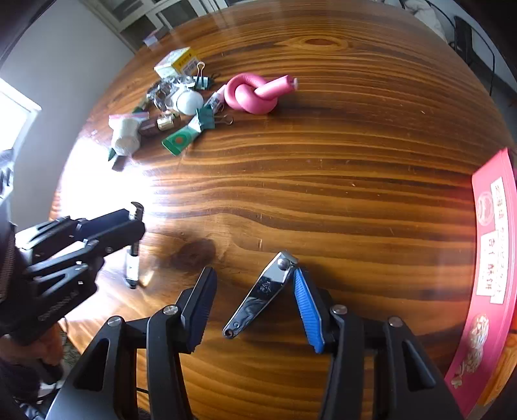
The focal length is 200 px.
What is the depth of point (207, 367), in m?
0.122
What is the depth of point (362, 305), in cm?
10.3
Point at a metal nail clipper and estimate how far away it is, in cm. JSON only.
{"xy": [262, 291], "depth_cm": 11.5}
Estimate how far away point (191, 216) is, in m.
0.158
